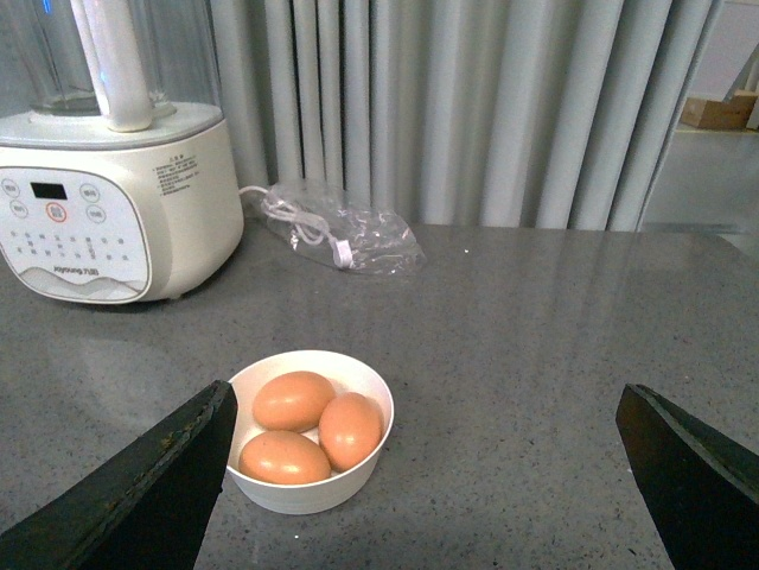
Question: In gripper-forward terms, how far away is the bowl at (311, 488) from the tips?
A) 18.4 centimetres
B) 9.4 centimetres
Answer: B)

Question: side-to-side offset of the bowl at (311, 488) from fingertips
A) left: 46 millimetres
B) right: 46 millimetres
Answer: A)

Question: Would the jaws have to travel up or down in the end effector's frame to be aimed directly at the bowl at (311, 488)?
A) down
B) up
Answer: A)

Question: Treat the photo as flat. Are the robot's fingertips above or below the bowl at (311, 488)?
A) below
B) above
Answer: B)

